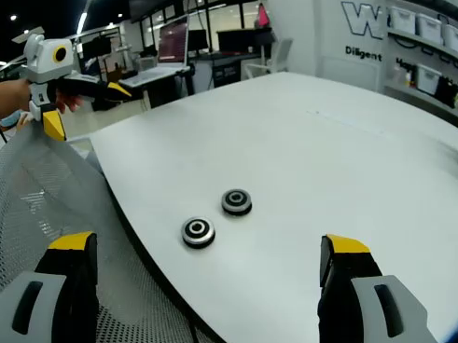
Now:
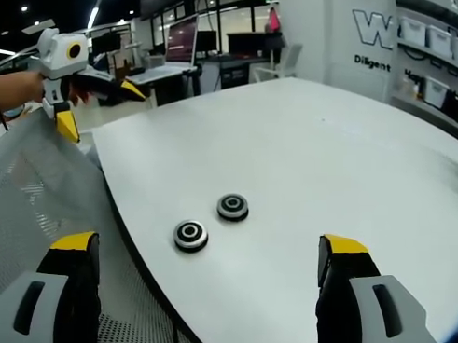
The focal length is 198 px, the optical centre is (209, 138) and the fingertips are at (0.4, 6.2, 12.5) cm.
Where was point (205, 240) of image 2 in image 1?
[212, 236]
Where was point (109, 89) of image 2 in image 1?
[96, 92]
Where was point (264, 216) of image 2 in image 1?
[267, 210]
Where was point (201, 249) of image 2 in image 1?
[208, 245]
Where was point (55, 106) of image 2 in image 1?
[41, 107]
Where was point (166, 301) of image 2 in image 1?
[179, 298]
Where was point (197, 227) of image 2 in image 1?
[204, 224]
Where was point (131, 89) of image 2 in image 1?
[117, 88]
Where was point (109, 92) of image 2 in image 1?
[96, 95]
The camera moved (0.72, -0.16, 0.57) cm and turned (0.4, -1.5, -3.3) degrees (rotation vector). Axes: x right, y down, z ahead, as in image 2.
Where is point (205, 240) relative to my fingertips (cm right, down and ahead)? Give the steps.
Match in image 1: (212, 236)
Lens distortion: too large to triangulate
Depth by eye ~ 21.6 cm
Right of the camera ~ -0.6 cm
Down from the camera ~ 12.3 cm
From the fingertips = (right, down, depth) - fingertips = (-0.6, 12.3, 21.6) - (0.4, 6.2, 12.5) = (-1.0, 6.1, 9.1) cm
If I closed now, would that point be between the fingertips? no
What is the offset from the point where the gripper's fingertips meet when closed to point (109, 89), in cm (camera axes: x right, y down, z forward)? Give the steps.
Match in image 1: (96, 92)
Lens distortion: too large to triangulate
Depth by eye ~ 27.5 cm
Right of the camera ~ -15.7 cm
Down from the camera ~ -7.6 cm
From the fingertips = (right, down, depth) - fingertips = (-15.7, -7.6, 27.5) - (0.4, 6.2, 12.5) = (-16.1, -13.8, 15.0) cm
If I closed now, would that point be between the fingertips? no
